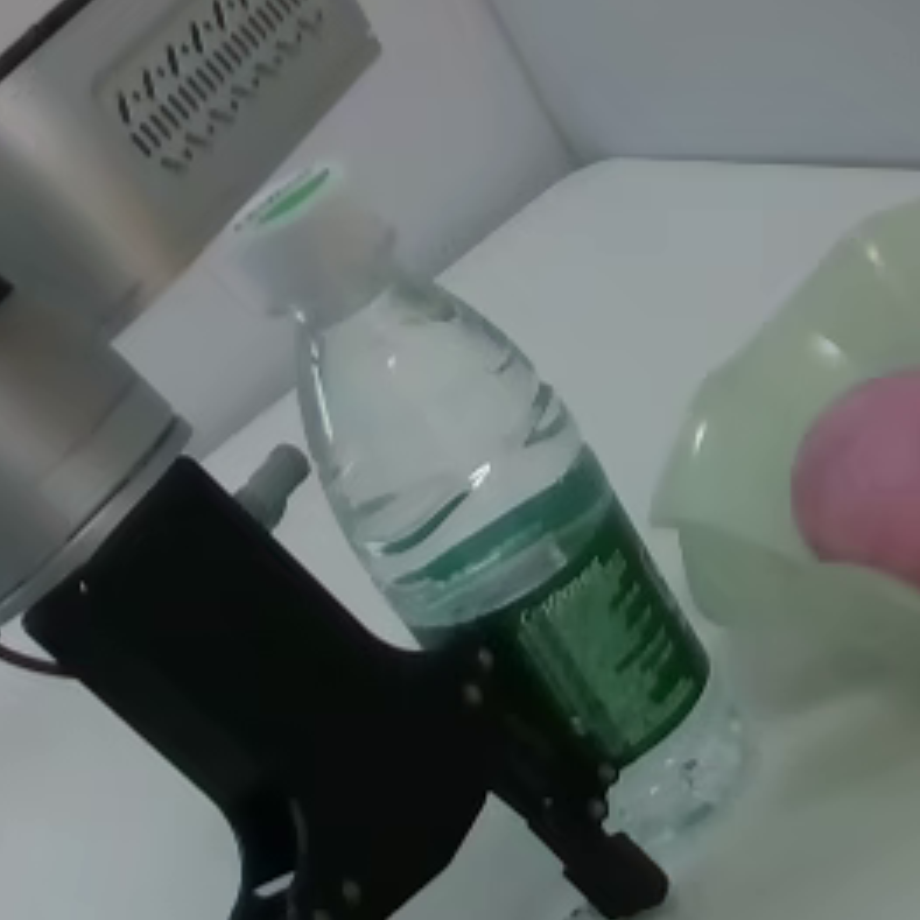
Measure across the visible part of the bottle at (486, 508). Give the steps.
Actual span ≈ 5.7 cm
Edges: (376, 582), (582, 445)
Apparent span = sqrt((582 - 376)^2 + (582 - 445)^2) = 247 px
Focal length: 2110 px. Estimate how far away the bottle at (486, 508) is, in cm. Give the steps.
Distance = focal length * actual span / apparent span = 2110 * 5.7 / 247 = 48.7 cm
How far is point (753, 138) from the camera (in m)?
0.834
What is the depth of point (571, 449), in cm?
48.5
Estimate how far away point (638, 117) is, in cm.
89.3
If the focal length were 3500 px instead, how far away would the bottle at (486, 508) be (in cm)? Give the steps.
Distance = focal length * actual span / apparent span = 3500 * 5.7 / 247 = 80.8 cm
